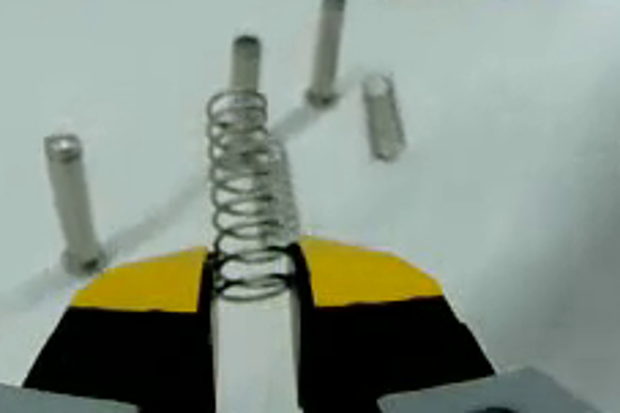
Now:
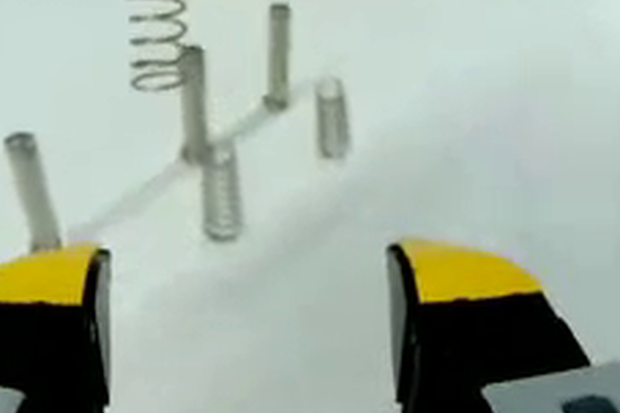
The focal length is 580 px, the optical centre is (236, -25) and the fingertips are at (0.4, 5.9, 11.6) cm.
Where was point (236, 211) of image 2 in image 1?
[293, 211]
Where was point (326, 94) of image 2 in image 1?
[373, 91]
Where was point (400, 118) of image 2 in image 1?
[452, 120]
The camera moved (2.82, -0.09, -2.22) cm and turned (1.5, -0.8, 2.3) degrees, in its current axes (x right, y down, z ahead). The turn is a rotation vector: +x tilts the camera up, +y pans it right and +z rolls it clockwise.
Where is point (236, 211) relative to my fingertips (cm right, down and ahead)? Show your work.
Same point in image 1: (293, 211)
Lens distortion: large, but it mostly cancels out here
Without the rotation = (293, 211) rotated by (-1.5, 0.8, -2.3) degrees = (312, 227)
Disparity in x = 312 - 236 = 76 px
Pixels from centre = 312 - 236 = 76 px
Depth = (focal length × move right - pixels from centre × move ahead) / disparity = (580 × 2.82 - 76 × (-2.22)) / 76 = (1635.6 - (-168.72)) / 76 = 1804.32 / 76 = 23.7 cm
Right of the camera ≈ 0.0 cm
Down from the camera ≈ 10.2 cm
Offset = (right, down, depth) - fingertips = (0.0, 10.2, 23.7) - (0.4, 5.9, 11.6) = (-0.4, 4.3, 12.1) cm
Between the fingers? no
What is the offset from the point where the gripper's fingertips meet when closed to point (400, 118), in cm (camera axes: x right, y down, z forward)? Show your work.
Same point in image 1: (452, 120)
Lens distortion: too large to triangulate
Depth ≈ 29.6 cm
Right of the camera ≈ 8.8 cm
Down from the camera ≈ 7.7 cm
Offset = (right, down, depth) - fingertips = (8.8, 7.7, 29.6) - (0.4, 5.9, 11.6) = (8.4, 1.8, 18.0) cm
Between the fingers? no
